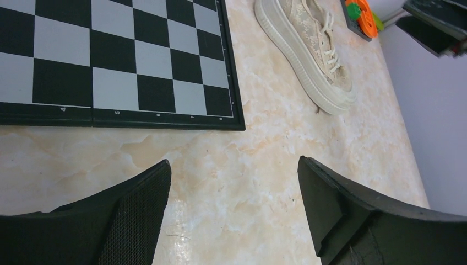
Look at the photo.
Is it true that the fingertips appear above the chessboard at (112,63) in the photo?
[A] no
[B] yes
[A] no

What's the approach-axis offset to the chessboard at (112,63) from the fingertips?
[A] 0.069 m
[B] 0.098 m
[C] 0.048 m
[B] 0.098 m

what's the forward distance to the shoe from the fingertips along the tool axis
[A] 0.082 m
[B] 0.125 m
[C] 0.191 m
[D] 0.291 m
[D] 0.291 m

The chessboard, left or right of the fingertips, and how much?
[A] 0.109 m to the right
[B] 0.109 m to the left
[B] 0.109 m to the left

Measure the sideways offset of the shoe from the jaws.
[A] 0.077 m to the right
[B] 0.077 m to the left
[A] 0.077 m to the right

